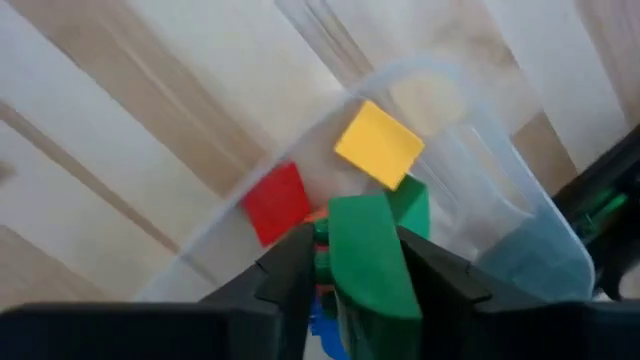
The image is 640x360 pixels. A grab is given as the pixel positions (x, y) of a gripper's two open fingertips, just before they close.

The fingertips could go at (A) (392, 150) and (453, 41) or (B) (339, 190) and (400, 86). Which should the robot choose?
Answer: B

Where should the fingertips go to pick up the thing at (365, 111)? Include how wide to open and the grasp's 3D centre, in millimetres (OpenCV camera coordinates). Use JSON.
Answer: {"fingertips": [[343, 179], [398, 101]], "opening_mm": 53, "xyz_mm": [25, -23, 182]}

